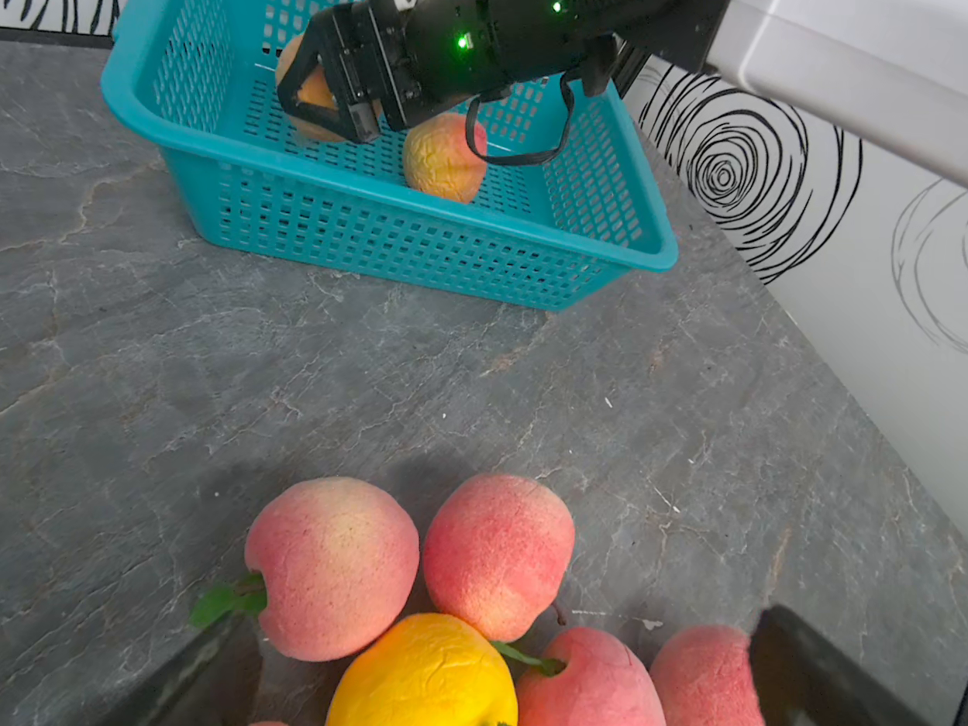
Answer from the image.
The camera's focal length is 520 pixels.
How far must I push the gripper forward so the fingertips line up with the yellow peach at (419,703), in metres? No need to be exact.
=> The yellow peach at (419,703): 0.06 m.
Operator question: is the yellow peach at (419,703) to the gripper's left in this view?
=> yep
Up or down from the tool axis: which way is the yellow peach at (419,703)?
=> The gripper should go down.
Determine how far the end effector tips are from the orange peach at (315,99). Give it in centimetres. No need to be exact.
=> The orange peach at (315,99) is 34 cm away.
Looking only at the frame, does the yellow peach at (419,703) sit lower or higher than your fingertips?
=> The yellow peach at (419,703) is lower in the frame.
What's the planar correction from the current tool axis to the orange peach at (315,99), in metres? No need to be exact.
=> Move 0.12 m left and 0.06 m up.
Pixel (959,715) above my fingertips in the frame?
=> Nope.
